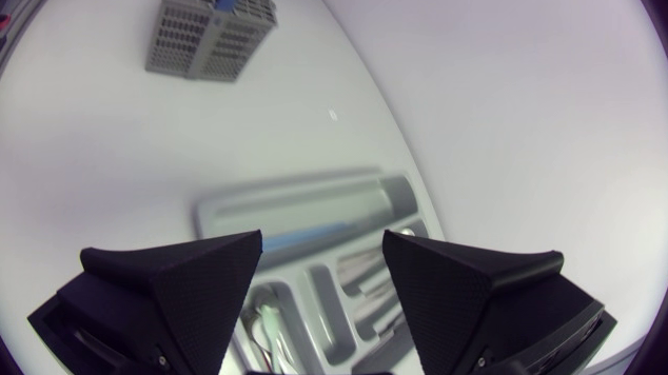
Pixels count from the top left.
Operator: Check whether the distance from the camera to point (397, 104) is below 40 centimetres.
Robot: No
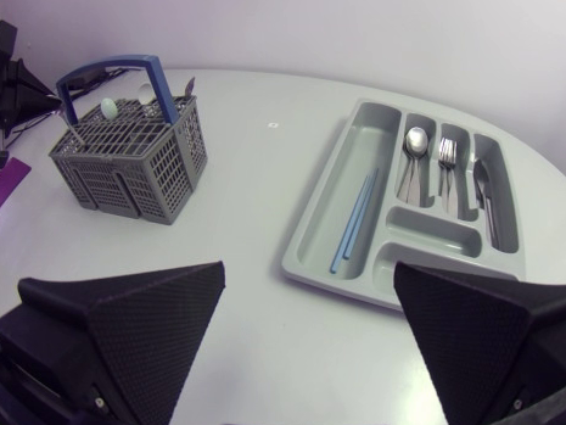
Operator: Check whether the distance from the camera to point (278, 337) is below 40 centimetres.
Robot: Yes
